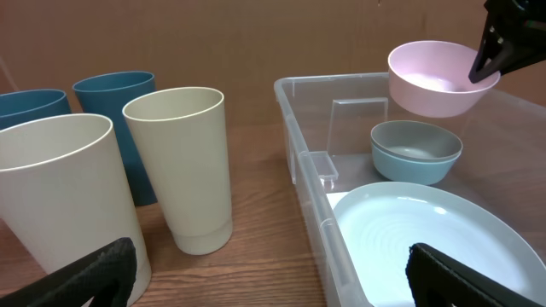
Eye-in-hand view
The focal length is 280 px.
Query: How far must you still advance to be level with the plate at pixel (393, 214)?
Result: Around 19.0 centimeters.
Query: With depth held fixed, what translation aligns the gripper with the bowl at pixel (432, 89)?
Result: 18.0 centimeters to the right, then 0.1 centimeters up.
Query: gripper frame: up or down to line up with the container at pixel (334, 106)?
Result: Down.
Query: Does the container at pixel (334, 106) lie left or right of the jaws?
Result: Right.
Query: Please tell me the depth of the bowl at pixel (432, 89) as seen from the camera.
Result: Around 31.1 centimeters.
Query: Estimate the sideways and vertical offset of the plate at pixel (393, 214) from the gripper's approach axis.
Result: 14.0 centimeters to the right, then 13.4 centimeters down.
